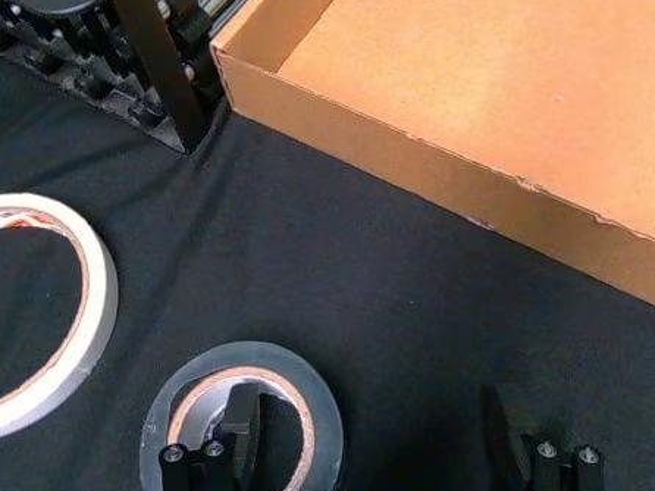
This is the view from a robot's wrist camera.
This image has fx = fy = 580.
(1) From where this photo was taken, how far away is the silver tape at pixel (240, 375)?
Solution: 19.1 centimetres
(2) Looking at this photo, is the point at (608, 266) or the point at (646, 0) farther from where the picture was taken?
Solution: the point at (646, 0)
(3) How far away does the point at (144, 18) sit from the point where this was shot?
Solution: 18.6 centimetres
(4) How far apart, point to point, are the silver tape at pixel (240, 375) and the point at (306, 322)?
Solution: 3.1 centimetres
(5) Find the distance between the point at (144, 18) and the point at (608, 266).
Solution: 17.6 centimetres
(6) how far the point at (646, 0) from the point at (359, 306)
Solution: 20.5 centimetres
(7) depth of the point at (43, 97) relative to the point at (649, 377), how much more
Solution: 8.4 centimetres
